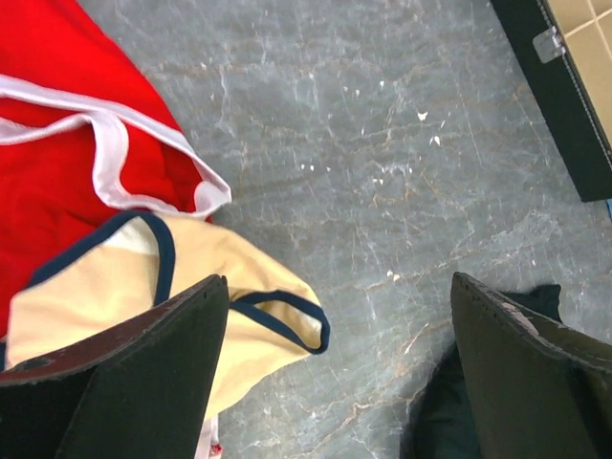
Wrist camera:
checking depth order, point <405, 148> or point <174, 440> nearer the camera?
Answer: point <174, 440>
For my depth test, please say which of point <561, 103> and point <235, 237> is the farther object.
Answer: point <561, 103>
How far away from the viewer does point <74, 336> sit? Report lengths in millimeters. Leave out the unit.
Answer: 221
